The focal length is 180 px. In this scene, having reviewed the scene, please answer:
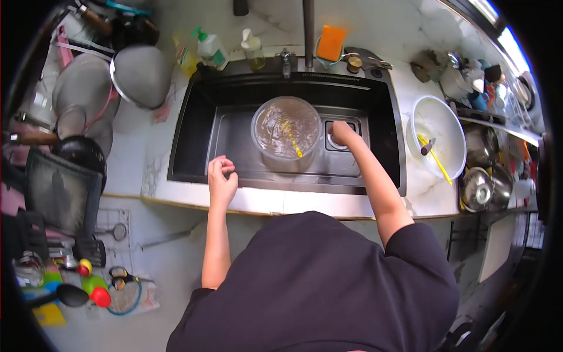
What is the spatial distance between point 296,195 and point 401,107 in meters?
0.456

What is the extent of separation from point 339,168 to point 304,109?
0.927 ft

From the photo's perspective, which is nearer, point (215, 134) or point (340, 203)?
point (340, 203)

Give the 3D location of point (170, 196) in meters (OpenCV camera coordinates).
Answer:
(-0.349, 0.056, 0.521)

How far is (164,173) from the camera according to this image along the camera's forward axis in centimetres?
53.5

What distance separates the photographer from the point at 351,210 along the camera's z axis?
0.444 meters

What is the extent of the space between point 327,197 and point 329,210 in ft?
0.113

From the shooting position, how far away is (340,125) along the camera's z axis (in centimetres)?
45.2

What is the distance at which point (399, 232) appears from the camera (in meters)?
0.252

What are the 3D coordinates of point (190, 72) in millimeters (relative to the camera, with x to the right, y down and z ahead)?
(-347, -431, 575)

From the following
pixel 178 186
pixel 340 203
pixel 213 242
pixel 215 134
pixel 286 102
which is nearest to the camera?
pixel 213 242

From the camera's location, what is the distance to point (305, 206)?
1.499 feet

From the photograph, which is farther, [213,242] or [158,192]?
[158,192]

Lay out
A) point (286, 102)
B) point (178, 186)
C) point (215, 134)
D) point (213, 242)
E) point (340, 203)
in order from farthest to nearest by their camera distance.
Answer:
point (215, 134) > point (286, 102) > point (178, 186) > point (340, 203) > point (213, 242)

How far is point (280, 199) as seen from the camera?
1.524ft

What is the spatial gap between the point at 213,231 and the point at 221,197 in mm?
78

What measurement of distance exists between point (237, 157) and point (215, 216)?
1.435 feet

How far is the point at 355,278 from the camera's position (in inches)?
6.43

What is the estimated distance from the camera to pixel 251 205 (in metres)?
0.469

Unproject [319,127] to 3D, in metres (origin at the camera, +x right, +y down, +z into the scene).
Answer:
(0.153, -0.179, 0.595)

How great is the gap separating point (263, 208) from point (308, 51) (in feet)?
1.612

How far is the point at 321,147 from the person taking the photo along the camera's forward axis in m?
0.717

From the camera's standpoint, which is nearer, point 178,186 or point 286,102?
point 178,186
